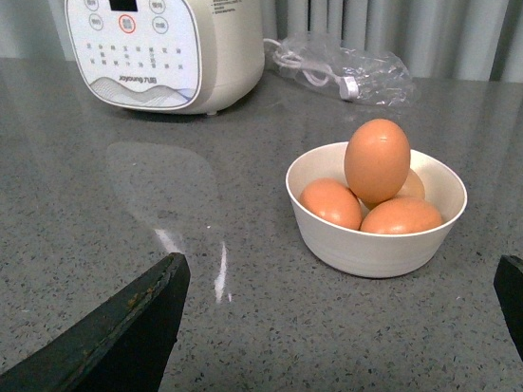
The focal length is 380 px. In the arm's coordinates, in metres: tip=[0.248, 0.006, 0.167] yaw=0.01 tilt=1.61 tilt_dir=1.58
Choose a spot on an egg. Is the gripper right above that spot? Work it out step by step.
Egg: at (377, 161)
Spot straight below the gripper: below the picture
Error right in the picture ≈ 0.035 m
Error up in the picture ≈ 0.133 m
Picture right, in the arm's axes = (cos(yaw), sin(yaw)) = (cos(0.01), sin(0.01)) = (1.000, 0.010)
Picture up, in the arm's axes = (-sin(yaw), cos(yaw)) = (-0.010, 1.000)
Move = error right * picture right + error up * picture up = 0.035 * (1.000, 0.010) + 0.133 * (-0.010, 1.000) = (0.034, 0.133) m
Goal = tip + move = (0.248, 0.006) + (0.034, 0.133) = (0.282, 0.139) m
Length of the move = sqrt(0.034^2 + 0.133^2) = 0.137 m
Lined up (within 0.02 m)? 0.137 >= 0.02, so no
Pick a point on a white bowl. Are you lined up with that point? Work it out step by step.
White bowl: at (377, 247)
Spot straight below the gripper: below the picture
Error right in the picture ≈ 0.031 m
Error up in the picture ≈ 0.091 m
Picture right, in the arm's axes = (cos(yaw), sin(yaw)) = (cos(0.01), sin(0.01)) = (1.000, 0.010)
Picture up, in the arm's axes = (-sin(yaw), cos(yaw)) = (-0.010, 1.000)
Move = error right * picture right + error up * picture up = 0.031 * (1.000, 0.010) + 0.091 * (-0.010, 1.000) = (0.030, 0.091) m
Goal = tip + move = (0.248, 0.006) + (0.030, 0.091) = (0.278, 0.097) m
Length of the move = sqrt(0.030^2 + 0.091^2) = 0.096 m
Lined up (within 0.02 m)? 0.096 >= 0.02, so no
